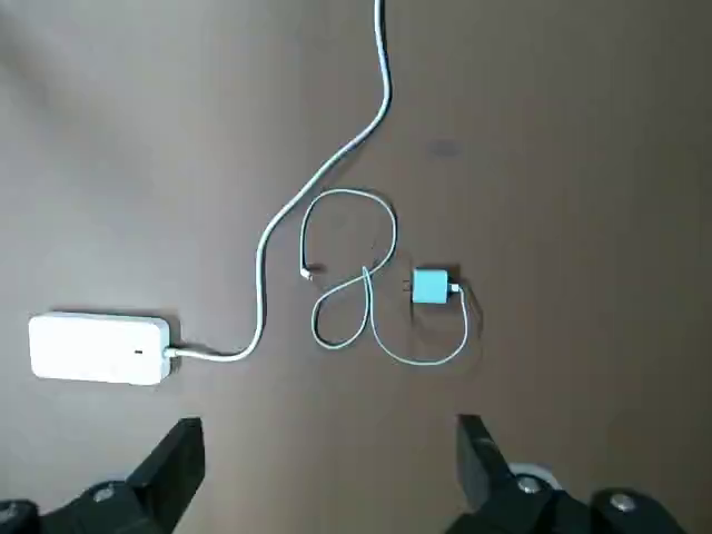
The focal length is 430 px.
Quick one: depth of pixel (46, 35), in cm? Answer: approximately 54.8 cm
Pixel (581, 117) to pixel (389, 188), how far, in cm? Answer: approximately 25.6 cm
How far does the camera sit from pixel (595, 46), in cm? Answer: approximately 52.6 cm
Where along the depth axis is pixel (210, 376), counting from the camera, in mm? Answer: approximately 609 mm
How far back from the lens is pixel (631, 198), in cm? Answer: approximately 55.1 cm
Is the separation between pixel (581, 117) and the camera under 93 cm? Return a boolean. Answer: true
